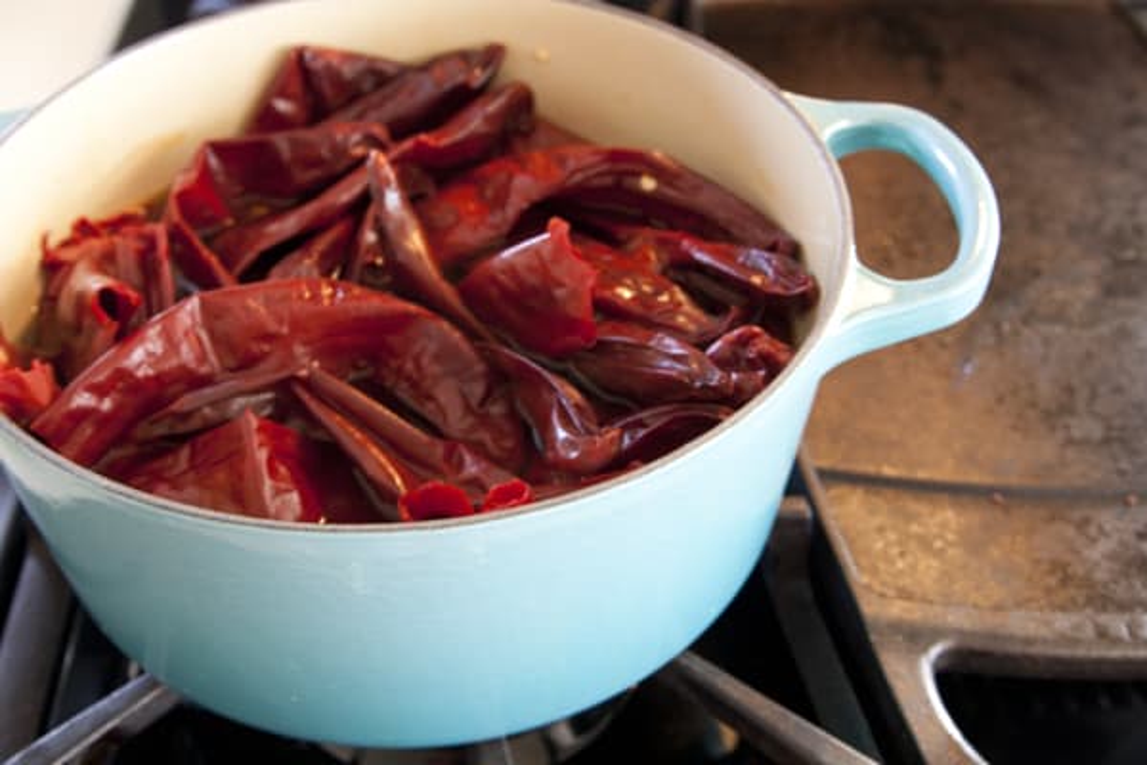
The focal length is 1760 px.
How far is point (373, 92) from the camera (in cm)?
62.4
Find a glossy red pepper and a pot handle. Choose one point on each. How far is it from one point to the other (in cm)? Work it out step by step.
Glossy red pepper: at (278, 352), depth: about 51.2 cm
Pot handle: at (966, 201), depth: about 50.4 cm
Offset across the image: about 20.3 cm
Depth offset = 51.2 - 50.4 = 0.8 cm
Distance = sqrt(offset across the image^2 + depth offset^2) = sqrt(20.3^2 + 0.8^2) = 20.3 cm
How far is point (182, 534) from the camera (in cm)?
42.5
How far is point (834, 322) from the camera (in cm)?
46.7
